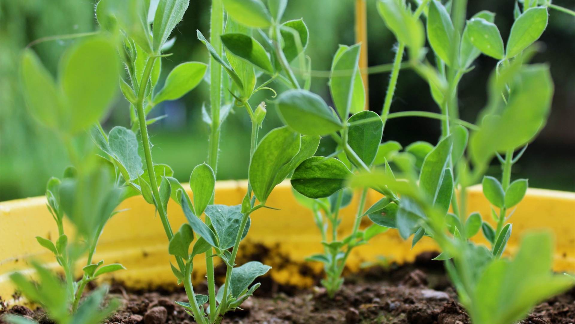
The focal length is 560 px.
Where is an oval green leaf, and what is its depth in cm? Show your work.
Location: (89, 81)
Edges: (81, 129), (96, 37)
Size in the image = sqrt((96 - 81)^2 + (129 - 37)^2) = 93 px
Actual size: about 3.0 cm
Depth = focal length * actual size / size in the image = 560 * 3.0 / 93 = 18.1 cm
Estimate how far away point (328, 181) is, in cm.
27.6
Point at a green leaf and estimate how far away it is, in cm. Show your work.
Location: (513, 113)
Edges: (475, 163), (547, 66)
Size in the image = sqrt((547 - 475)^2 + (163 - 66)^2) = 121 px
Actual size: about 4.0 cm
Depth = focal length * actual size / size in the image = 560 * 4.0 / 121 = 18.5 cm
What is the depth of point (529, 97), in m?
0.183
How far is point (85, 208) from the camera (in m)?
0.181
